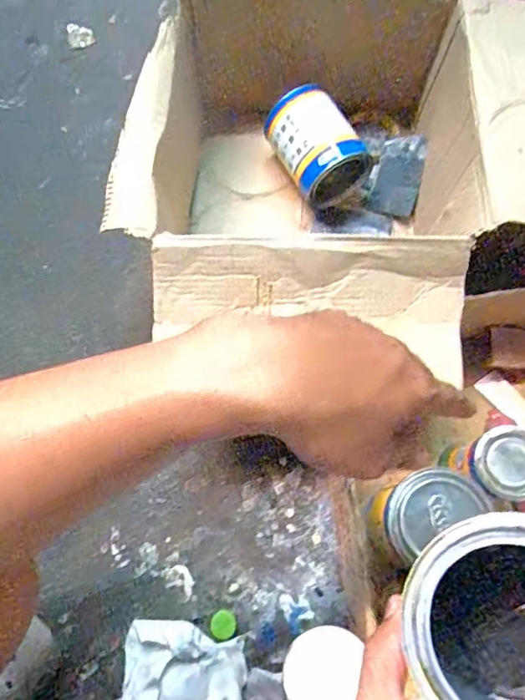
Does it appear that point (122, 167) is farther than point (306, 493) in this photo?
No

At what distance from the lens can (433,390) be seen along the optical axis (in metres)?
0.290

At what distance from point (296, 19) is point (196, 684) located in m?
0.823

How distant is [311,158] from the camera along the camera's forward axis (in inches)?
27.59

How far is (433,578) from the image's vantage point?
263mm

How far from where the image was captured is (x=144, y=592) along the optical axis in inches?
24.59

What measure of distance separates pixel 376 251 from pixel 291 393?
1.165 feet

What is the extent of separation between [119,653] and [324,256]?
0.508m

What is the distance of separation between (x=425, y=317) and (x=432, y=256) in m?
0.067

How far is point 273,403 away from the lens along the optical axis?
0.226 meters

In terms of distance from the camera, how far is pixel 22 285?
0.802 meters

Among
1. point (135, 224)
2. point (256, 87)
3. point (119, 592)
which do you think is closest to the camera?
point (135, 224)

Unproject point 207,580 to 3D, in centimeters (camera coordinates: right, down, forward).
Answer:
(-6.6, 27.7, 63.2)

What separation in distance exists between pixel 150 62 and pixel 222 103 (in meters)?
0.187

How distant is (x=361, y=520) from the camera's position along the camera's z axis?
25.26 inches

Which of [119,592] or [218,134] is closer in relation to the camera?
[119,592]

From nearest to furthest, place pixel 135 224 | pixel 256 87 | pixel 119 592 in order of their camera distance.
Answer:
pixel 135 224
pixel 119 592
pixel 256 87

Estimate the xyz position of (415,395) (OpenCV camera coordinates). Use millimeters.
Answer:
(81, 24, 278)

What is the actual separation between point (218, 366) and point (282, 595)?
0.488m

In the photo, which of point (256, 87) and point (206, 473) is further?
point (256, 87)

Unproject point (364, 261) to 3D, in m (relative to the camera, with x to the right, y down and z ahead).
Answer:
(0.106, -0.093, 0.546)

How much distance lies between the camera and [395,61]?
0.744 meters

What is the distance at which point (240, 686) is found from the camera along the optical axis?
58.7 cm
